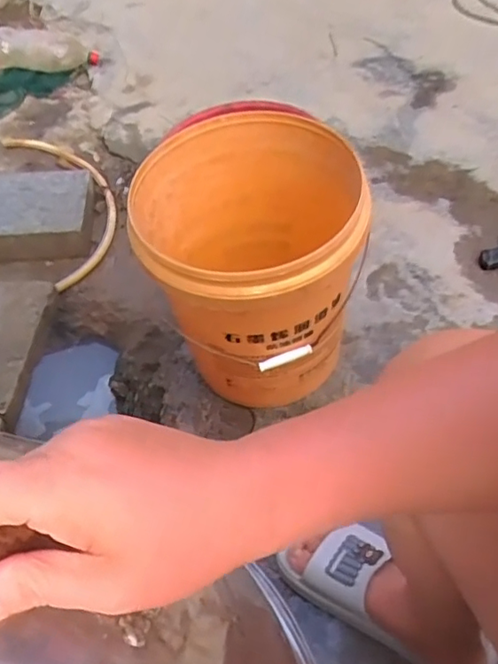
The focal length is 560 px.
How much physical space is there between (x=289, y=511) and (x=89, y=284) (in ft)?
3.306

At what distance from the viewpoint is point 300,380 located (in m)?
0.930

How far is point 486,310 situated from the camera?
1085mm

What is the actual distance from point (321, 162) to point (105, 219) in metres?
0.648

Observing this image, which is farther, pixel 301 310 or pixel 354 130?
pixel 354 130

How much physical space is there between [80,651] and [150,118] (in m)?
1.518

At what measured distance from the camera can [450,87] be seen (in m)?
1.657

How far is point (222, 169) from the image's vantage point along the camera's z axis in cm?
90.0

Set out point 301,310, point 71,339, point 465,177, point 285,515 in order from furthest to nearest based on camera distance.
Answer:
point 465,177
point 71,339
point 301,310
point 285,515

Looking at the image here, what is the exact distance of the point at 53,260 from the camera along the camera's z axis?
1.223 m

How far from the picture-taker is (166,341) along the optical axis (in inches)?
42.95

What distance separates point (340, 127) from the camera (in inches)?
62.91

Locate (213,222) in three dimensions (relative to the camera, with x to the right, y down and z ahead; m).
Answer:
(-0.064, -0.196, 1.001)

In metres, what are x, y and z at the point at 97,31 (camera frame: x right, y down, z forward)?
(-0.489, -0.973, 1.787)

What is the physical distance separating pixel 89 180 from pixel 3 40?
2.460 feet

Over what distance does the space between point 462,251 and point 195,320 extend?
0.676 metres

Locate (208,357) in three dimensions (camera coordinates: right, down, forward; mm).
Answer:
(-61, 38, 845)

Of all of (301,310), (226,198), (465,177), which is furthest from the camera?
(465,177)

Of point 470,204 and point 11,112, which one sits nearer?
point 470,204

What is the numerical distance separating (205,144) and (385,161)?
0.740 meters

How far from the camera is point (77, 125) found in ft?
5.001

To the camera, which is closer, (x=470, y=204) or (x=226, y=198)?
(x=226, y=198)

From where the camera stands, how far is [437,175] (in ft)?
4.492
